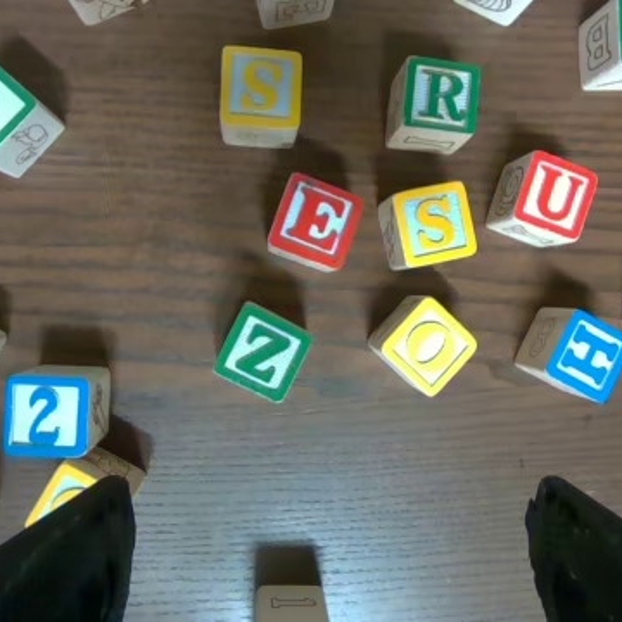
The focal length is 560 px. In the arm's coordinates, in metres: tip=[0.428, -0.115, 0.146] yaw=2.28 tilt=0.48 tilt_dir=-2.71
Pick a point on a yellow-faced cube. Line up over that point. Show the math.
Yellow-faced cube: pixel (424, 344)
Going straight down, the gripper lands at: (279, 399)
Error right in the picture ~ 0.057 m
Error up in the picture ~ 0.021 m
Picture right, in the arm's axes = (cos(yaw), sin(yaw)) = (cos(2.28), sin(2.28)) = (-0.651, 0.759)
Picture up, in the arm's axes = (-sin(yaw), cos(yaw)) = (-0.759, -0.651)
Move = error right * picture right + error up * picture up = 0.057 * (-0.651, 0.759) + 0.021 * (-0.759, -0.651) = (-0.053, 0.030) m
Target = tip + move = (0.428, -0.115) + (-0.053, 0.030) = (0.375, -0.085) m
Length of the move = sqrt((-0.053)**2 + 0.030**2) = 0.061 m
Lined up already (within 0.02 m)? 0.061 >= 0.02, so no
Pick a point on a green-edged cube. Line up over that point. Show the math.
Green-edged cube: pixel (266, 344)
Going straight down, the gripper lands at: (279, 399)
Error right in the picture ~ -0.004 m
Error up in the picture ~ 0.021 m
Picture right, in the arm's axes = (cos(yaw), sin(yaw)) = (cos(2.28), sin(2.28)) = (-0.651, 0.759)
Picture up, in the arm's axes = (-sin(yaw), cos(yaw)) = (-0.759, -0.651)
Move = error right * picture right + error up * picture up = -0.004 * (-0.651, 0.759) + 0.021 * (-0.759, -0.651) = (-0.013, -0.017) m
Target = tip + move = (0.428, -0.115) + (-0.013, -0.017) = (0.415, -0.132) m
Length of the move = sqrt((-0.013)**2 + (-0.017)**2) = 0.021 m
Lined up already (within 0.02 m)? 0.021 >= 0.02, so no
